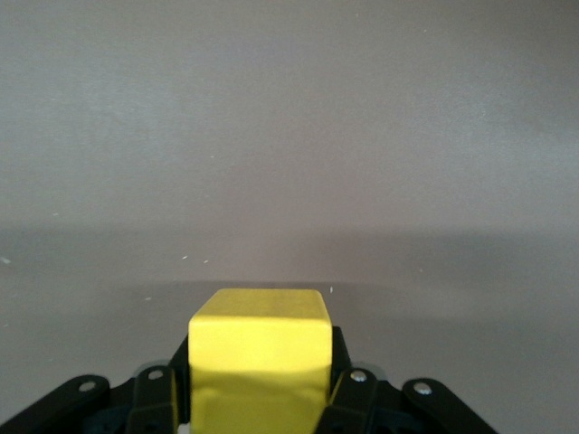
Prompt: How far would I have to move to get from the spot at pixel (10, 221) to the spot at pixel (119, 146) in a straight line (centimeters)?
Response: Around 8.3 centimeters.

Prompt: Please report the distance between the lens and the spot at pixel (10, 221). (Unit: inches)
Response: 8.3 inches or so.

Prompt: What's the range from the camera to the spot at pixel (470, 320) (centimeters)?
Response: Estimated at 21.7 centimeters.

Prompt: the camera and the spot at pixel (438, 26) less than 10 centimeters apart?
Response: No.

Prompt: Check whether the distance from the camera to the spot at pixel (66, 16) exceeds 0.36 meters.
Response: No.

